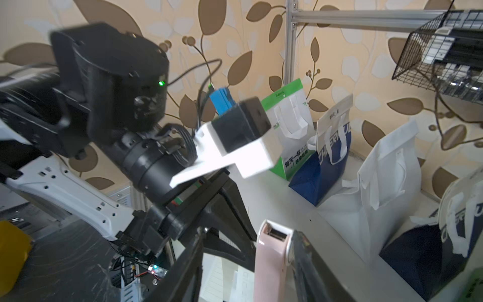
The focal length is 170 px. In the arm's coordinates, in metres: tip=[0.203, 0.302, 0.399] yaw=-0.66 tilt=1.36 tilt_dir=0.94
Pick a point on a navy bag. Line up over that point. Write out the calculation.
Navy bag: pixel (321, 171)
Spot straight below the gripper: (257, 288)
Error right in the picture ≈ 0.169 m
Error up in the picture ≈ 0.278 m
Picture right, in the arm's axes = (cos(yaw), sin(yaw)) = (cos(-0.66), sin(-0.66)) = (0.790, -0.613)
Picture up, in the arm's axes = (-sin(yaw), cos(yaw)) = (0.613, 0.790)
Move = error right × picture right + error up × picture up = 0.169 × (0.790, -0.613) + 0.278 × (0.613, 0.790) = (0.304, 0.116) m
Goal = tip + move = (0.203, 0.302) + (0.304, 0.116) = (0.507, 0.418) m
Distance to move = √(0.304² + 0.116²) = 0.325 m
Lined up before the move (within 0.02 m)? 0.325 ≥ 0.02, so no
